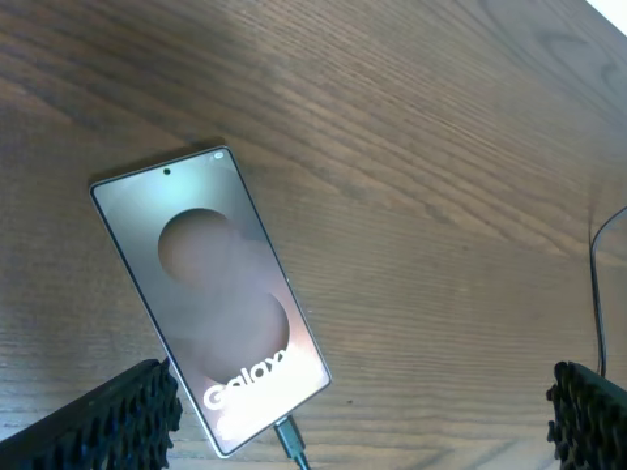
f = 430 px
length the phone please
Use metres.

Around 0.159 metres

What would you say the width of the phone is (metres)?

Around 0.076 metres

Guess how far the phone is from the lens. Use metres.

Around 0.234 metres

